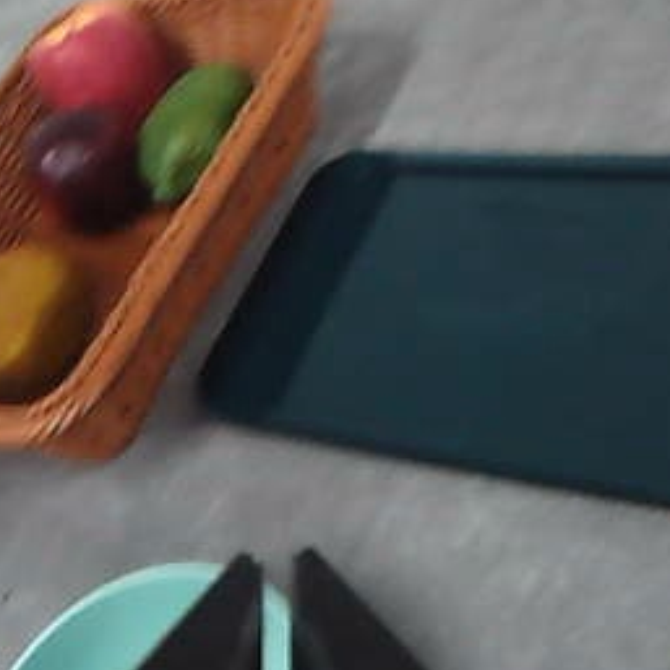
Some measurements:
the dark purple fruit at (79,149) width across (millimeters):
50
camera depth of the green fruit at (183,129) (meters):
0.552
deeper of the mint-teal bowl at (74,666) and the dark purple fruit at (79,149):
dark purple fruit
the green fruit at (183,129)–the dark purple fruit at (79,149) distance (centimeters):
5.4
